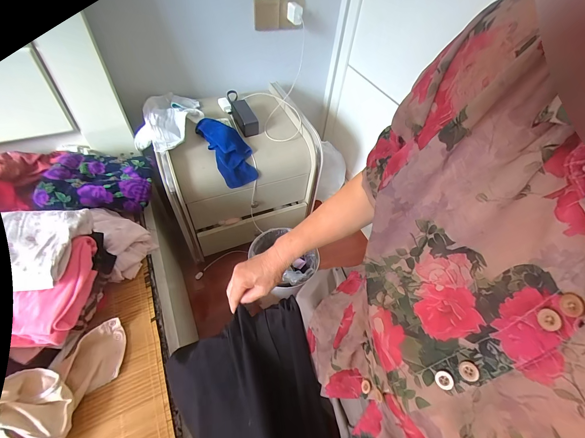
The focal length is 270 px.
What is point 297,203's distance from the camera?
1006 millimetres

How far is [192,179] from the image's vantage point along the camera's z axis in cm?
76.5

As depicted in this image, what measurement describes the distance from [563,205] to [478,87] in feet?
0.305

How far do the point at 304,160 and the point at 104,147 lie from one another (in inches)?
24.17

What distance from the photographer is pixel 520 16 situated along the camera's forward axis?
16.8cm

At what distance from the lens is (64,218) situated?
475mm

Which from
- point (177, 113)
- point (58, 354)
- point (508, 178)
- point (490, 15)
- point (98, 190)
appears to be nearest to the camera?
point (508, 178)

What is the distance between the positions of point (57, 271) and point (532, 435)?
59.5cm

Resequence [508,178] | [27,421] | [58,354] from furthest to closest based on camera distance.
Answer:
1. [58,354]
2. [27,421]
3. [508,178]

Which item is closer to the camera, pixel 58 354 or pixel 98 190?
pixel 58 354

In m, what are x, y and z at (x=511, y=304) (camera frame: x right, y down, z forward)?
(0.150, 0.059, 0.183)

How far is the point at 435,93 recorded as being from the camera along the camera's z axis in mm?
222

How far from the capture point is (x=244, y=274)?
0.442 m

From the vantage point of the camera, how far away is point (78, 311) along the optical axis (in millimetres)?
455

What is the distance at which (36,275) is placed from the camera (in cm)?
42.0

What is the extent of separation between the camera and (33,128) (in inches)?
27.99

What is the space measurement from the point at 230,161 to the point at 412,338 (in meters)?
0.656

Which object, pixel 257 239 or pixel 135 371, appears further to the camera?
pixel 257 239

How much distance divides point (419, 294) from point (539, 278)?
77 millimetres

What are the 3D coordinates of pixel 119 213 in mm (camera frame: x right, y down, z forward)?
(-427, -13, 660)

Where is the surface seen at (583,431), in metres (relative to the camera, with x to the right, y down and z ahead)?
(0.166, 0.122, 0.153)

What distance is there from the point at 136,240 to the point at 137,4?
2.094ft

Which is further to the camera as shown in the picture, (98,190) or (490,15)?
(98,190)
